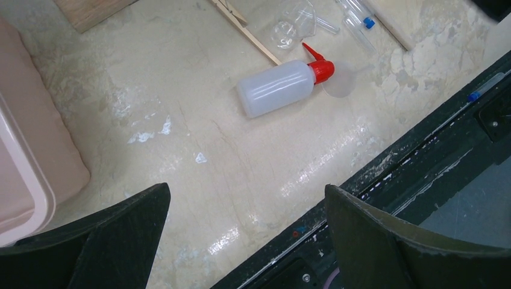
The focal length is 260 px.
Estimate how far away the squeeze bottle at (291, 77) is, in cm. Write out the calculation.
Physical size ~ 14.5 cm
Edges: (243, 106), (324, 58)
Size in the image = sqrt((324 - 243)**2 + (106 - 58)**2) = 94 px
Depth = focal length * physical size / size in the image = 260 * 14.5 / 94 = 40.1 cm
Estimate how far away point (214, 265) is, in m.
0.423
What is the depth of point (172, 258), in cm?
41.1
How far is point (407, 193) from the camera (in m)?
0.465
